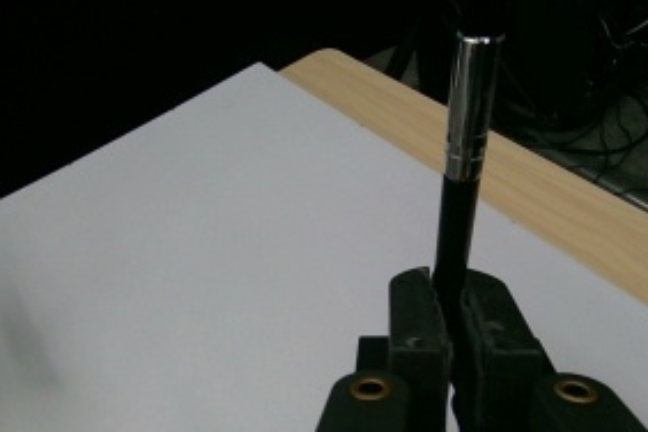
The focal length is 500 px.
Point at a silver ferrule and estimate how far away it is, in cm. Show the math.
Position in the image: (479, 49)
Edge pixels: (458, 181), (479, 37)
Size in the image = √((479 - 458)² + (181 - 37)²) = 146 px
True size ≈ 2.2 cm
Depth = focal length × true size / size in the image = 500 × 2.2 / 146 = 7.5 cm
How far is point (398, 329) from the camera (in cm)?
8.5
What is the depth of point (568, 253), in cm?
40.4
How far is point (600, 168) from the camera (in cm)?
128.8
